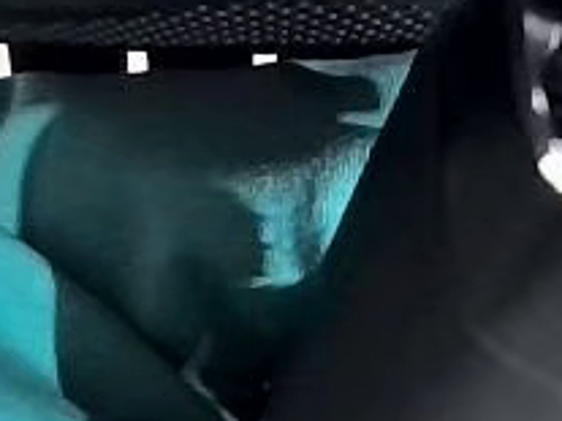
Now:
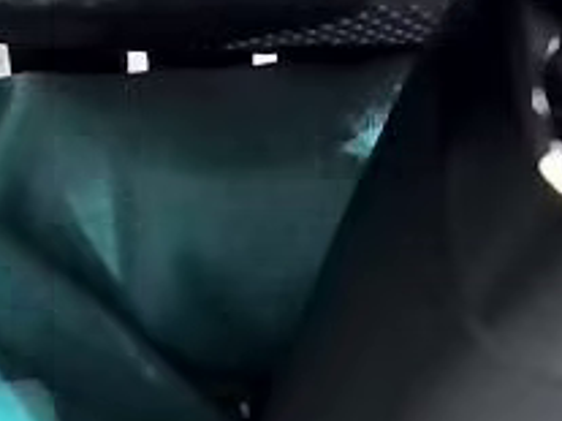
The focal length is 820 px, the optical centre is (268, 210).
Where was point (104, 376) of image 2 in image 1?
moved
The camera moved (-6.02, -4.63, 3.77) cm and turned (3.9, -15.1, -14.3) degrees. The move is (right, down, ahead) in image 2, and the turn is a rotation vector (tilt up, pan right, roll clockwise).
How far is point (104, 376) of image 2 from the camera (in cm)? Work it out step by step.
Match in image 1: it moved, so can't triangulate
Depth by eye ≈ 8.5 cm
